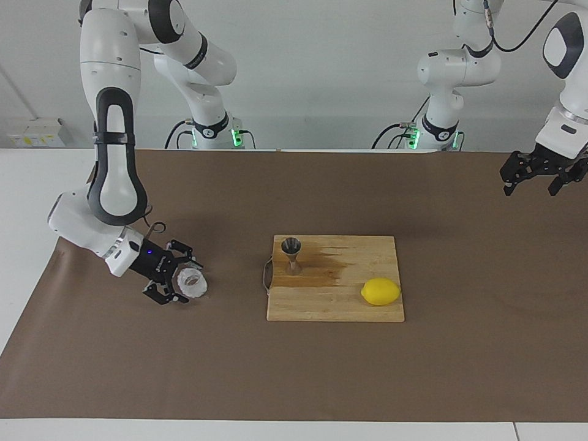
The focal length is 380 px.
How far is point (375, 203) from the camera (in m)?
1.128
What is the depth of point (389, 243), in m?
1.023
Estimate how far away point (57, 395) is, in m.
0.803
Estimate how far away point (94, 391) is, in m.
0.808
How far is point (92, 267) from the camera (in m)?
0.982
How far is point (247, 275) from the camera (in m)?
0.977
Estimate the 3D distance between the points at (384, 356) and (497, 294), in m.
0.338
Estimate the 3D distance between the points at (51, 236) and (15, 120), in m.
1.245
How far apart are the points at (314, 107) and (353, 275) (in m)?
1.148
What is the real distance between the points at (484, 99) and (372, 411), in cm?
161.5
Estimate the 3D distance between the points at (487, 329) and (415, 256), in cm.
24.6
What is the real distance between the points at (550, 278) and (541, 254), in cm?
7.3
